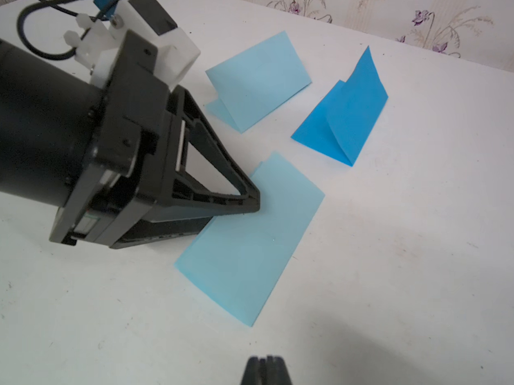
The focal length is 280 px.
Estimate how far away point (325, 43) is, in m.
0.39
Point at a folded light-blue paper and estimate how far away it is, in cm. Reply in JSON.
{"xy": [247, 243], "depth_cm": 20.5}
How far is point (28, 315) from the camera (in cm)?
17.2
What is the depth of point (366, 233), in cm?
21.2
